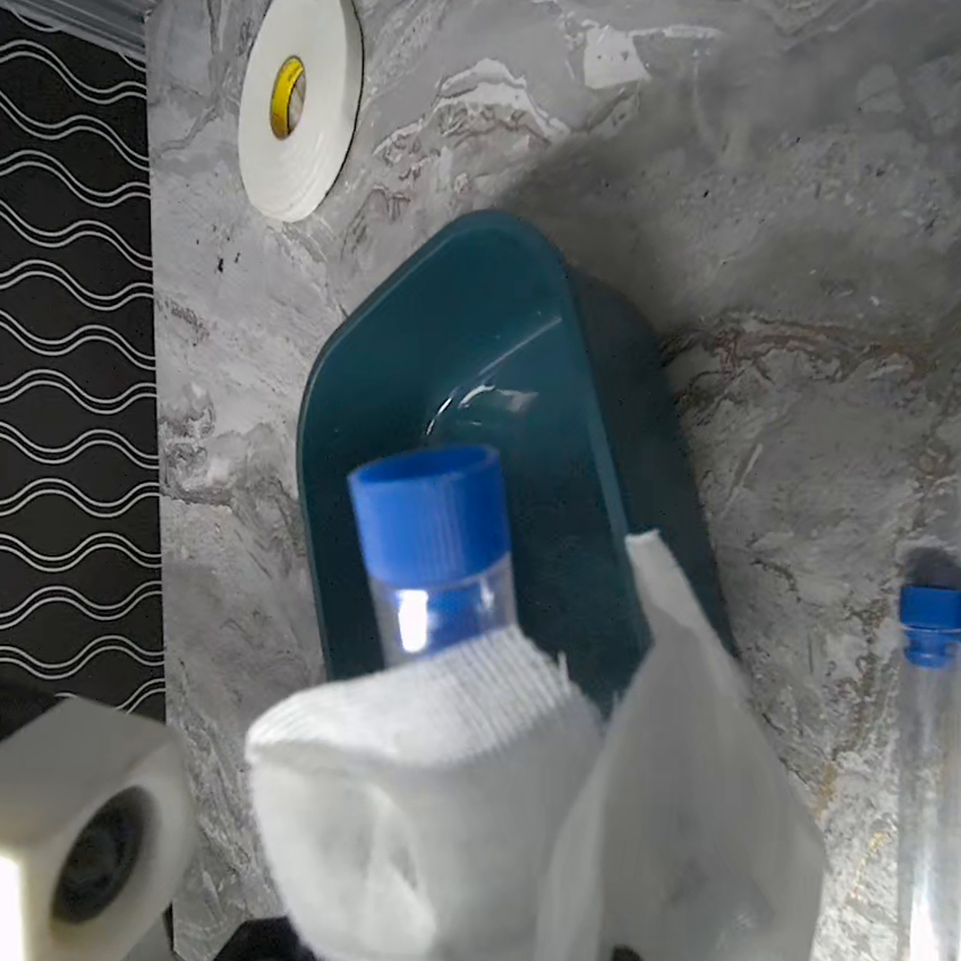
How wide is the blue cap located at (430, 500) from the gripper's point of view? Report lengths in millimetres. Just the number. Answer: 21
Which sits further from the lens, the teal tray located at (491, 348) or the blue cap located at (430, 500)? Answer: teal tray
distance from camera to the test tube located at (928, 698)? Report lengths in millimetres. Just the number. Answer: 215
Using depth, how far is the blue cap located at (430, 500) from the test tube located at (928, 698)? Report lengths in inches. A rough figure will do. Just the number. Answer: 7
